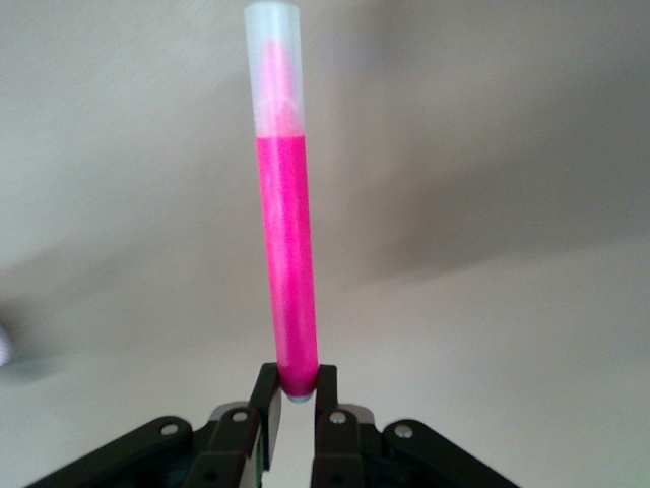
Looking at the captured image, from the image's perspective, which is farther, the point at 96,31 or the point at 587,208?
the point at 587,208

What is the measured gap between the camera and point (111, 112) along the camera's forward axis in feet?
0.675

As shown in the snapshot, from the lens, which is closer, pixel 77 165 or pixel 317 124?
pixel 317 124

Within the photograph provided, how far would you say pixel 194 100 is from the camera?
7.79 inches

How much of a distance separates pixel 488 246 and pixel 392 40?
12.2 cm

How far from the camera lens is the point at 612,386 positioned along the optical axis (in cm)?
27.0

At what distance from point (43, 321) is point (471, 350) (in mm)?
318

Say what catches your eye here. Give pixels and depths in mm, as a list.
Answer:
- pen [285,255]: 126 mm

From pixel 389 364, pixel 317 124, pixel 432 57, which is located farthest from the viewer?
pixel 389 364

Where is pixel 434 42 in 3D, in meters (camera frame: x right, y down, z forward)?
(0.047, -0.090, 0.173)

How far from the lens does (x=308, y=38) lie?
17.8 cm

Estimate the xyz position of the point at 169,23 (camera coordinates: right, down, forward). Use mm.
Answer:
(-73, -103, 181)

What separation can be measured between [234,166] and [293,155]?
0.107m

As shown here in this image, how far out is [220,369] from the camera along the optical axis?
0.998 ft

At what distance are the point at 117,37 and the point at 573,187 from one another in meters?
0.238

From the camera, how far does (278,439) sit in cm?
34.4

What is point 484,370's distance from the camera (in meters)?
0.275

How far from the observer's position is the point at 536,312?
0.801 ft
